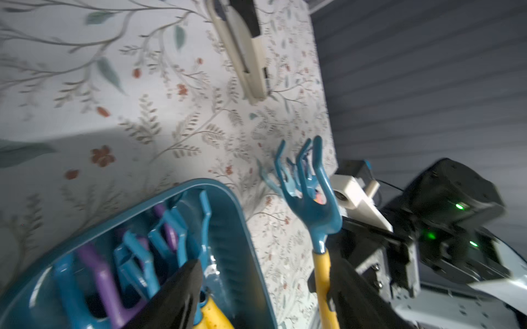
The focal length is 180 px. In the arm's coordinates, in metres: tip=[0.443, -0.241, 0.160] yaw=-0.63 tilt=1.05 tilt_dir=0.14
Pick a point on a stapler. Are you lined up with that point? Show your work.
Stapler: at (233, 14)
Going straight down, the gripper lands at: (162, 239)
Offset right in the image ~ 0.058 m
Offset up in the image ~ 0.263 m
Image right, in the arm's axes = (cos(yaw), sin(yaw)) = (cos(-0.63), sin(-0.63)) = (0.808, -0.589)
Image up, in the arm's axes = (-sin(yaw), cos(yaw)) = (0.589, 0.808)
Move = offset right * image right + offset up * image up = 0.058 * (0.808, -0.589) + 0.263 * (0.589, 0.808) = (0.202, 0.178) m
New position = tip + move = (0.443, -0.241) + (0.202, 0.178) = (0.645, -0.063) m
Length of the move = sqrt(0.202**2 + 0.178**2) = 0.269 m
Lined up (within 0.02 m)? 0.269 >= 0.02, so no
